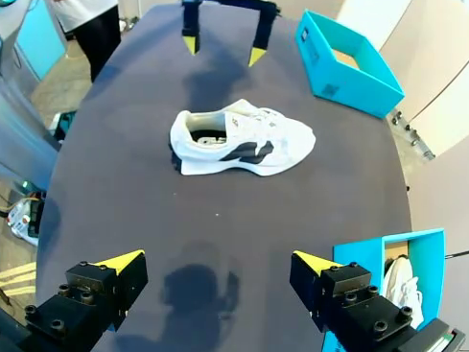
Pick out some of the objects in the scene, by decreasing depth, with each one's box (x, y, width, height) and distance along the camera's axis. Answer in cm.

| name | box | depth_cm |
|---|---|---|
| blue shoe box | [295, 11, 110, 108] | 37.5 |
| white sneaker | [170, 100, 146, 76] | 33.7 |

